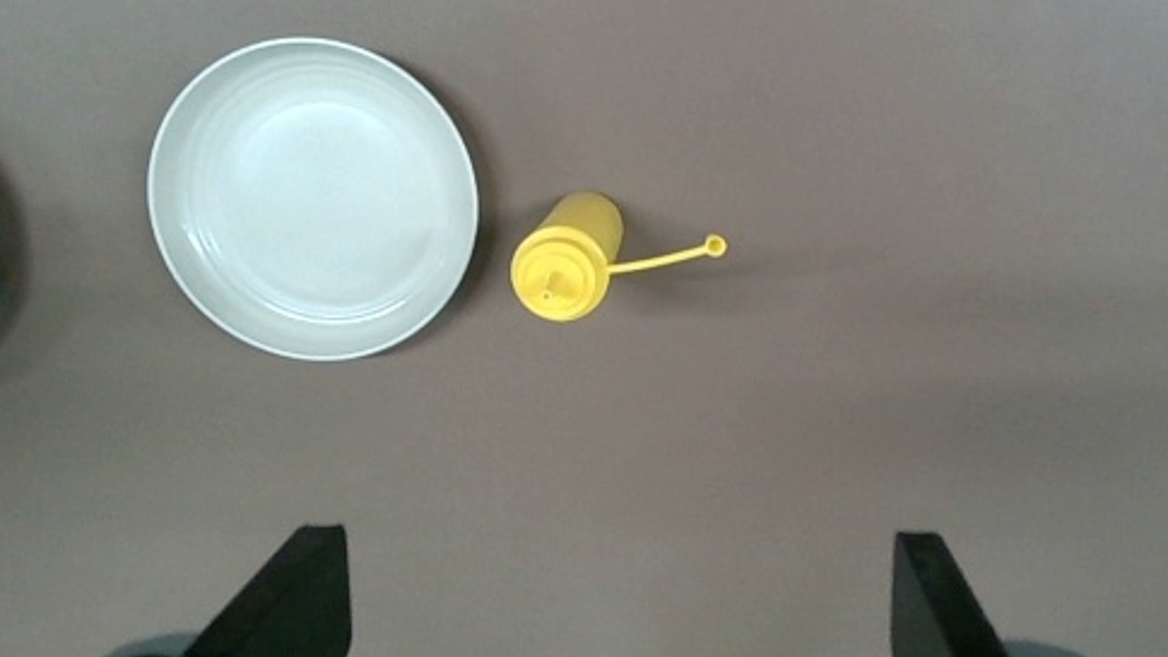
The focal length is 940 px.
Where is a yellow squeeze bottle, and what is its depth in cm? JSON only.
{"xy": [564, 265], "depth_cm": 44.3}
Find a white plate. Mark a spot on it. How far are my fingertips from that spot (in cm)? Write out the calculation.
Where the fingertips would meet: at (628, 554), depth ~ 16.4 cm
White plate: at (311, 176), depth ~ 57.9 cm
Forward = object depth - fingertip depth = 57.9 - 16.4 = 41.5 cm
Right of the fingertips ~ -22.5 cm
Down from the fingertips ~ -8.4 cm
Straight-line distance = sqrt(forward**2 + right**2 + down**2) = sqrt(41.5**2 + (-22.5)**2 + (-8.4)**2) = 47.9 cm
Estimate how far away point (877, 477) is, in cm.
62.6
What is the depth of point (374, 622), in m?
0.636
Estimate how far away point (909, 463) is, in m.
0.625
